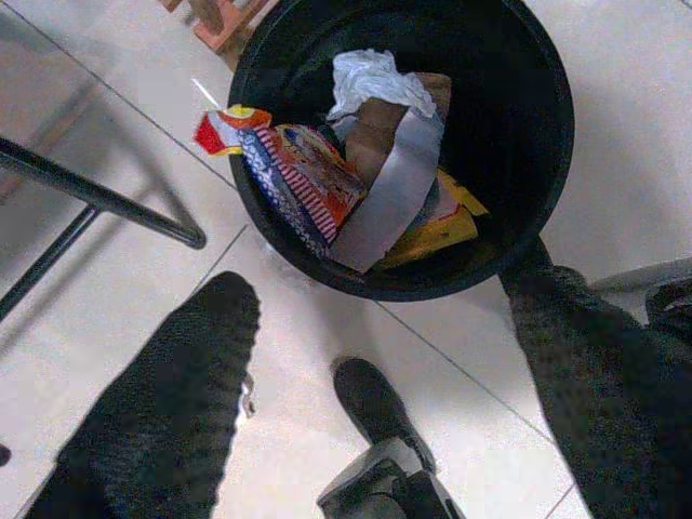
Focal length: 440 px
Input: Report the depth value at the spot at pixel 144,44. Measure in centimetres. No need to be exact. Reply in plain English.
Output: I'd say 57 cm.
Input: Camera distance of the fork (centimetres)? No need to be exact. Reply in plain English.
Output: This image doesn't seem to have a fork in it.
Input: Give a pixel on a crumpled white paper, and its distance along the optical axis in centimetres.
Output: 368,78, 42 cm
